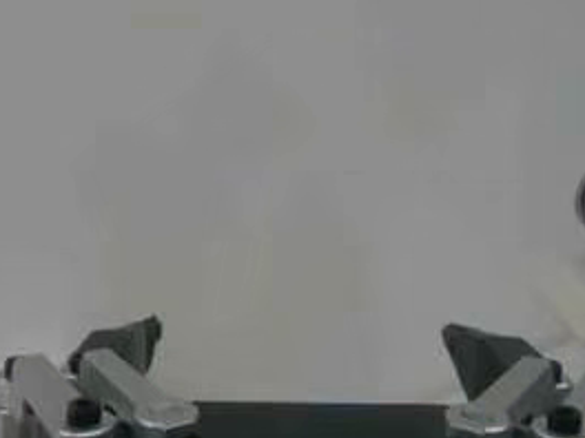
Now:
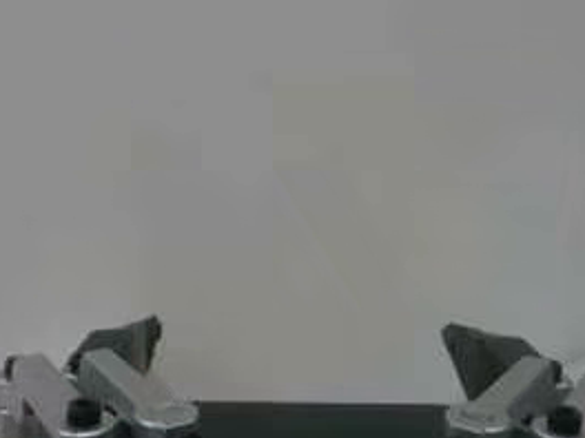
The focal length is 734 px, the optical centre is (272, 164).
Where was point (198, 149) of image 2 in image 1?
[147, 153]
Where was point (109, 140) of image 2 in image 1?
[56, 145]
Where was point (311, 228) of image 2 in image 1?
[263, 232]
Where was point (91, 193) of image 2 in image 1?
[38, 200]
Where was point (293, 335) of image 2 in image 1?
[247, 340]
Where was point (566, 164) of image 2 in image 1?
[515, 164]
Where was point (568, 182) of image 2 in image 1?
[517, 181]
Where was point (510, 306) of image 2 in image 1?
[463, 306]
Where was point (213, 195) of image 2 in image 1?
[163, 200]
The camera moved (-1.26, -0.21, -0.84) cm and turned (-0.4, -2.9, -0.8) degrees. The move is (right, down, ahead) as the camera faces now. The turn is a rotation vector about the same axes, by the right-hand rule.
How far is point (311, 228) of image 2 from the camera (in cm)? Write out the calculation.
Same point in image 1: (263, 232)
Lens distortion: small
Without the rotation = (263, 232) rotated by (0.4, 2.9, 0.8) degrees = (299, 227)
Shift in x = 299 - 311 = -12 px
Pixels from centre = 299 - 272 = 27 px
Depth = (focal length * move right - pixels from centre * move ahead) / shift = (734 * (-1.26) - 27 * (-0.84)) / (-12) = (-924.84 - (-22.68)) / (-12) = -902.16 / (-12) = 75.2 cm
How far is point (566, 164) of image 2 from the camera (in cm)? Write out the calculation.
Same point in image 1: (515, 164)
Lens distortion: small
Without the rotation = (515, 164) rotated by (0.4, 2.9, 0.8) degrees = (557, 163)
Shift in x = 557 - 566 = -9 px, too small to triangulate
Depth by eye ≈ 69.2 cm
